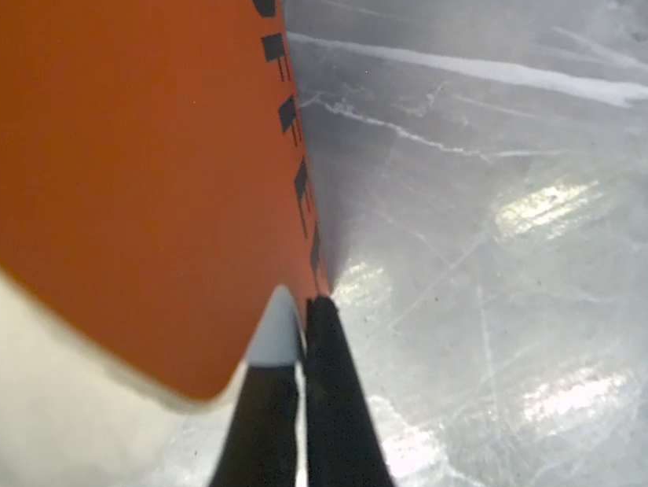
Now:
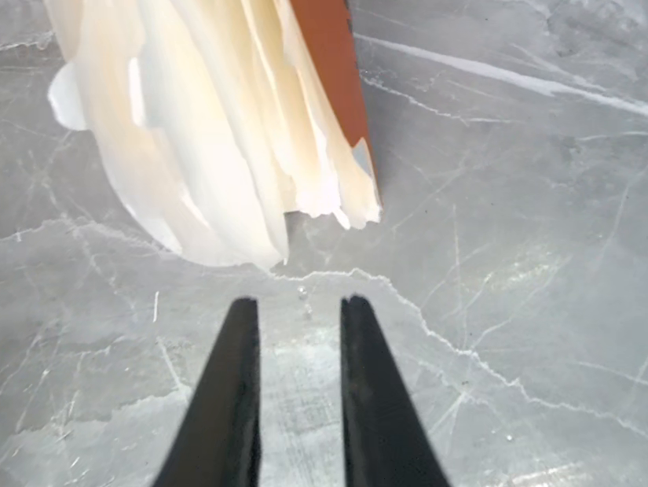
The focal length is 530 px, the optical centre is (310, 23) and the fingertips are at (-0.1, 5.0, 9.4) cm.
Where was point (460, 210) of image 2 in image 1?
[489, 294]
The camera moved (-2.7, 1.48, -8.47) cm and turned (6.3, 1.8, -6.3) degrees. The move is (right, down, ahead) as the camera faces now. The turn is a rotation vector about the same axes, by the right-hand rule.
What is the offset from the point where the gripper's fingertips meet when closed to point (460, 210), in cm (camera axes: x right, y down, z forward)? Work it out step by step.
In image 1: (489, 294)
Lens distortion: small
Without the rotation = (489, 294) rotated by (-6.3, -1.8, 6.3) degrees = (446, 388)
Disparity in y = 388 − 210 = 178 px
Pixels from centre = 388 − 23 = 365 px
Depth = (focal length × move down − pixels from centre × move ahead) / disparity = (530 × 1.48 − 365 × (-8.47)) / 178 = (784.4 − (-3091.55)) / 178 = 3875.95 / 178 = 21.8 cm
Right of the camera ≈ 6.2 cm
Down from the camera ≈ 7.2 cm
Offset = (right, down, depth) − fingertips = (6.2, 7.2, 21.8) − (-0.1, 5.0, 9.4) = (6.3, 2.2, 12.4) cm
Is that point where the fingertips would close? no
